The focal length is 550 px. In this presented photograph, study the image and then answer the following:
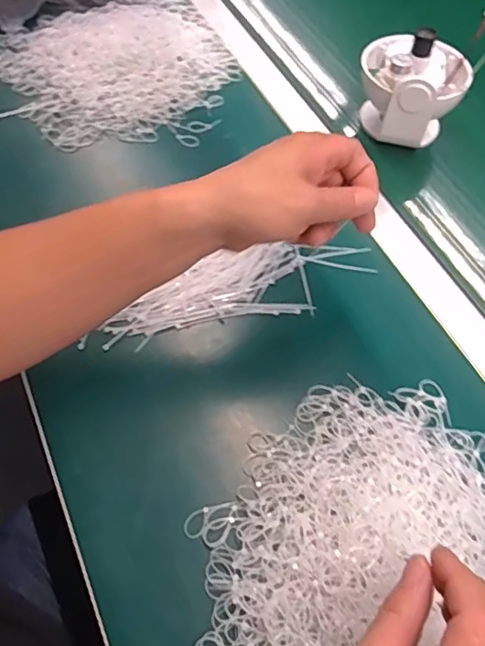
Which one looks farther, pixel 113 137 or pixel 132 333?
pixel 113 137

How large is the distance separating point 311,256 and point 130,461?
24.7 cm

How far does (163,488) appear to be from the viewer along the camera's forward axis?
42.3 cm

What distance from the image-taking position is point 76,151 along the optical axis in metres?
0.598

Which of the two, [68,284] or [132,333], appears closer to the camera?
[68,284]

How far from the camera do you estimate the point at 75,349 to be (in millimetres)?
471

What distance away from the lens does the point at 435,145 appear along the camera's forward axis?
617mm

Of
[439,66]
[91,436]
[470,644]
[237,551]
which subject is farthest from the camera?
[439,66]

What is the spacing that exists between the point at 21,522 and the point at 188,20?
63.7 centimetres

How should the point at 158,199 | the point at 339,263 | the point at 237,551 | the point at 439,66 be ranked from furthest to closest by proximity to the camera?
the point at 439,66 → the point at 339,263 → the point at 237,551 → the point at 158,199

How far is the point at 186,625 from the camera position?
37.1cm

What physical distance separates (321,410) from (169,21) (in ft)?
1.830

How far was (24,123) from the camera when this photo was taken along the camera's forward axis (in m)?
0.613

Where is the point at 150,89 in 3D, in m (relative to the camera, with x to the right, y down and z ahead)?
(-0.107, -0.274, 0.637)

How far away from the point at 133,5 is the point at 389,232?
1.490 feet

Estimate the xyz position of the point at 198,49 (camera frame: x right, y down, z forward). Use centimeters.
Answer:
(-5.5, -34.4, 67.8)

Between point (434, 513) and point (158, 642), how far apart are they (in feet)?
0.663

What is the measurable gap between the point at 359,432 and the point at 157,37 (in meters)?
0.544

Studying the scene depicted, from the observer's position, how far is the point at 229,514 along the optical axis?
40.4cm

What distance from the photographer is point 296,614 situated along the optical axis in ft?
1.167

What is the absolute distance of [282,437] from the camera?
430 mm

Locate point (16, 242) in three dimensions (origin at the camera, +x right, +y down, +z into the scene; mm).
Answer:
(-145, -53, 362)
